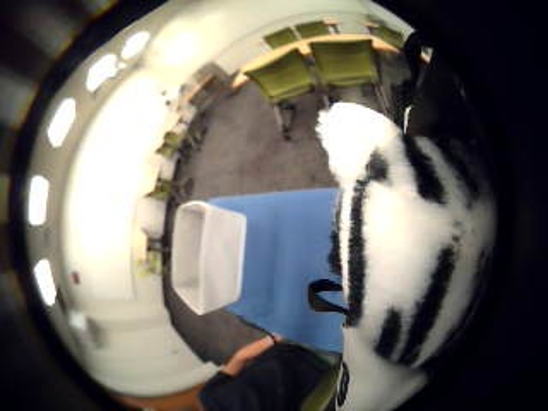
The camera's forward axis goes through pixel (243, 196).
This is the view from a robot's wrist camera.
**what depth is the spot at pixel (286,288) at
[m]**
I'd estimate 0.33 metres.

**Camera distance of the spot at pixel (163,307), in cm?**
Its depth is about 210 centimetres.

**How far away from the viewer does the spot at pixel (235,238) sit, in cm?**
It's roughly 44 centimetres from the lens.

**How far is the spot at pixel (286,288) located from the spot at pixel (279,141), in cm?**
Around 125 centimetres, point to point.

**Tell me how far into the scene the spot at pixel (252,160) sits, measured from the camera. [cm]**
Maybe 139 centimetres.

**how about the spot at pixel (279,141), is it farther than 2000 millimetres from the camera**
no

